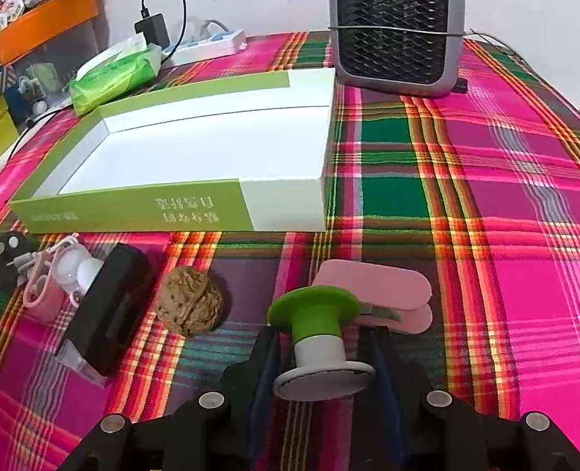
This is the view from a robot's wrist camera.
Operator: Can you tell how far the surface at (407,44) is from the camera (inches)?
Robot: 9.1 in
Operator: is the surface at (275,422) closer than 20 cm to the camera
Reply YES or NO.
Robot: YES
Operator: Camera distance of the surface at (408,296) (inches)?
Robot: 4.5 in
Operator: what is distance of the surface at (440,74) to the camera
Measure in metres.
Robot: 0.235 m
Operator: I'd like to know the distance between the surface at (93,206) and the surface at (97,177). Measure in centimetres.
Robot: 9.2 cm
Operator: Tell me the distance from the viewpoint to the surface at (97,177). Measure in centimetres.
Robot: 24.9 cm
